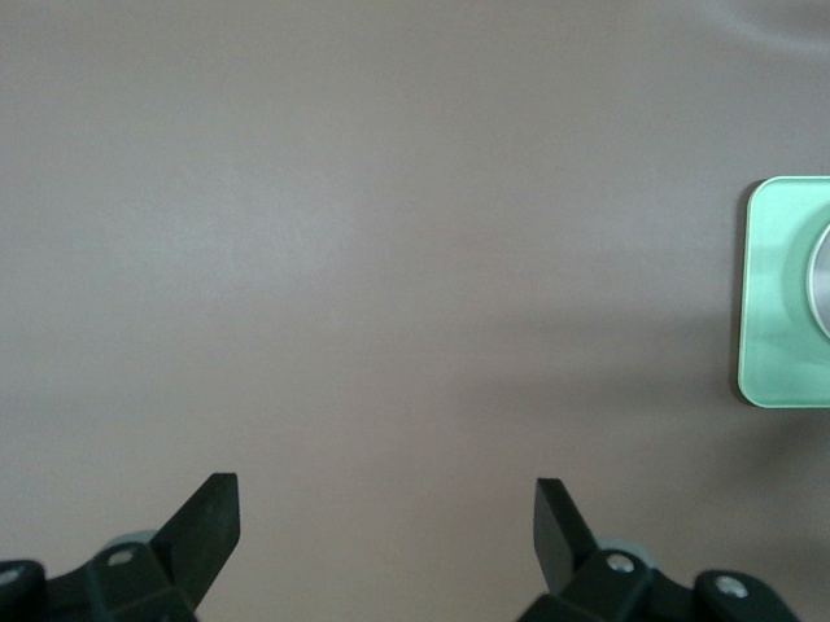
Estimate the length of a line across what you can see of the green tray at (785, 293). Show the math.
Physical size ≈ 26.8 cm
Edge pixels: (783, 176), (783, 407)
Apparent size = 407 − 176 = 231 px
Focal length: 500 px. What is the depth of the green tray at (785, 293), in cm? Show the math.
Depth = focal length × physical size ÷ apparent size = 500 × 26.8 ÷ 231 = 58.0 cm
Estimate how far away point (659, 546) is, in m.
0.603
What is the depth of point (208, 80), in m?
0.561
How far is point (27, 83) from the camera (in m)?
0.560
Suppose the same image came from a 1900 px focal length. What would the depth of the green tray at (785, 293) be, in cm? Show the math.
Depth = focal length × physical size ÷ apparent size = 1900 × 26.8 ÷ 231 = 220.4 cm
